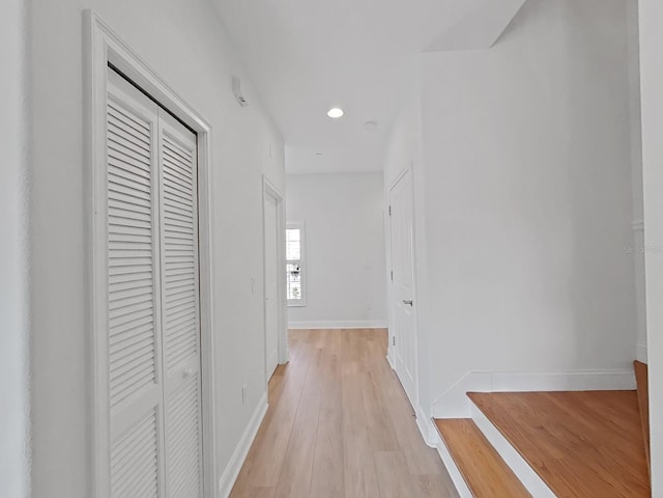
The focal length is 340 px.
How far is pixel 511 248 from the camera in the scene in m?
2.16

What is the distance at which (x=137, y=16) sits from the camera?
1.06 meters

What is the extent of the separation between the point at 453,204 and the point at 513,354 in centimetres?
103

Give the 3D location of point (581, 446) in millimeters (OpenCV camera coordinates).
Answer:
(1178, 929, 1578)

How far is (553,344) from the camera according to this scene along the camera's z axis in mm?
2152

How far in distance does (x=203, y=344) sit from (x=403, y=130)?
2.22m

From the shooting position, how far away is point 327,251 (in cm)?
562

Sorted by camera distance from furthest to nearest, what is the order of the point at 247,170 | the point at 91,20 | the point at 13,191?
the point at 247,170 > the point at 91,20 > the point at 13,191

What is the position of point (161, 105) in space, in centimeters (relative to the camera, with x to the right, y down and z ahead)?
(-67, -56, 132)

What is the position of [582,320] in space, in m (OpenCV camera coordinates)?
(1.61, 0.46, 2.15)

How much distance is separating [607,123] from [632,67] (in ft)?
1.24

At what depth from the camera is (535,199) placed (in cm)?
216

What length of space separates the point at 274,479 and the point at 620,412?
1.98m

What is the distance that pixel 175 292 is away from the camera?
1437mm

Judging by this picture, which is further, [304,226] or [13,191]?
[304,226]

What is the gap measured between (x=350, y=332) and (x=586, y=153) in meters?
3.94

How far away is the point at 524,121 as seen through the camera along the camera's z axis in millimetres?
2170

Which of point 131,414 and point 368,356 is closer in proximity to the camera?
point 131,414

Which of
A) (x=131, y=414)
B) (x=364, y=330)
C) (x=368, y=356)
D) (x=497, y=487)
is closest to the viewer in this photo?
(x=131, y=414)

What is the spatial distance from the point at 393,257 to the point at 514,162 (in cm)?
169

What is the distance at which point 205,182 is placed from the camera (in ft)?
5.39

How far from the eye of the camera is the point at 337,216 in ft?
18.5

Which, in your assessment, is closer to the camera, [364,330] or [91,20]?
[91,20]
